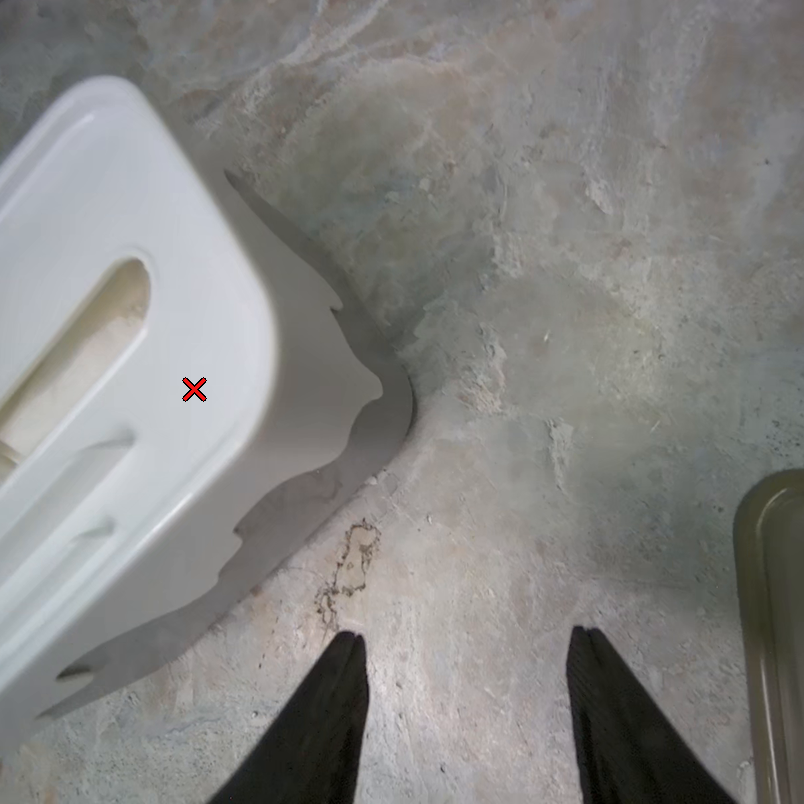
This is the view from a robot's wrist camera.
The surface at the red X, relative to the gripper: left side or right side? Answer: Going by the photo, left.
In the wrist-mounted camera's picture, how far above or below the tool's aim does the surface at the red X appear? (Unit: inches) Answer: A correction of 1.7 inches up.
